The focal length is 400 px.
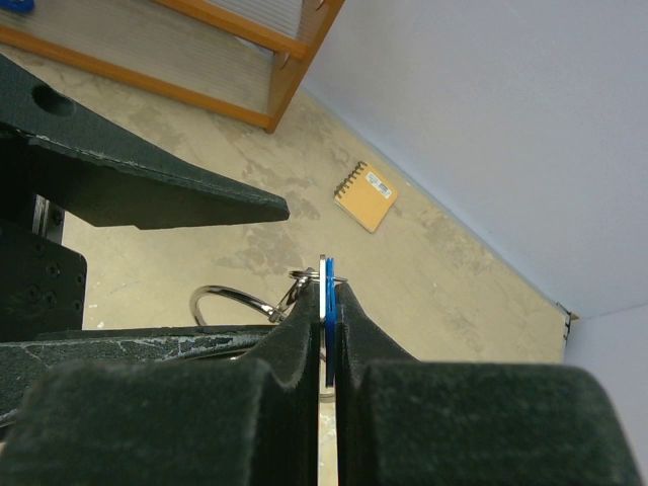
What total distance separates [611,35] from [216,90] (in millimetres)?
516

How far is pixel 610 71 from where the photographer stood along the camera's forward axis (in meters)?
0.49

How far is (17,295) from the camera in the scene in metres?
0.12

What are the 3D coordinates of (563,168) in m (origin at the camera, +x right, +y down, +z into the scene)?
(0.353, -0.121, 0.598)

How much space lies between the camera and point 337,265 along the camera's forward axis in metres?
0.57

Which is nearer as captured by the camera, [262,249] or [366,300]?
[262,249]

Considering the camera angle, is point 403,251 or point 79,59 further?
point 403,251

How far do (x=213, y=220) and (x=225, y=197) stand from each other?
0.02m

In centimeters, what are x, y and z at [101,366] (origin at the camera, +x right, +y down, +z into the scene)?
(-2.0, 1.0, 3.4)

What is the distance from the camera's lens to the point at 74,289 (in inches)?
5.66

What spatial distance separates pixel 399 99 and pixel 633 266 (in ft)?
1.57

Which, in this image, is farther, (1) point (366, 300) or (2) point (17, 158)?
(1) point (366, 300)

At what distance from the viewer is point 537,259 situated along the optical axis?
73.8cm

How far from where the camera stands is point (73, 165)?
107 millimetres

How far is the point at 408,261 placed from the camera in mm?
632

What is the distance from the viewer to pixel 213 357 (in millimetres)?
116

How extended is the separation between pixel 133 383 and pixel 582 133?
659 mm
